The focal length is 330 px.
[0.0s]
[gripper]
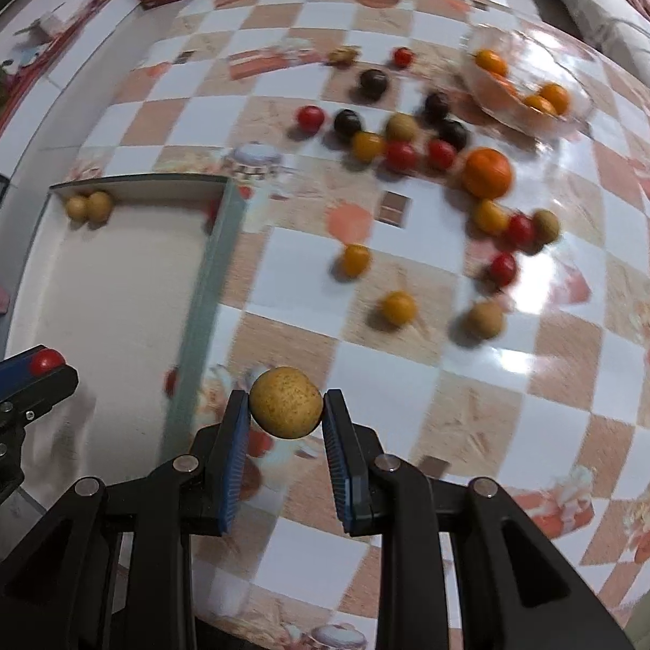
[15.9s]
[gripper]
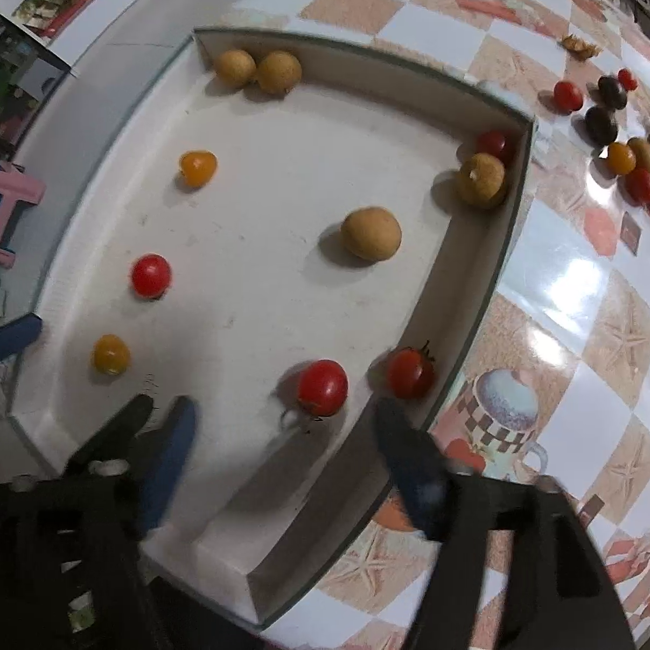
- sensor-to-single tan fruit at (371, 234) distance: 5.1 inches
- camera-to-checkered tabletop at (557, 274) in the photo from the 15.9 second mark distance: 5.1 inches
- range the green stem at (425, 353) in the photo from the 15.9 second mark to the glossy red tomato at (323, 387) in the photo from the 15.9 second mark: 1.8 inches
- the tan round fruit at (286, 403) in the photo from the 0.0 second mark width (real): 1.0 inches
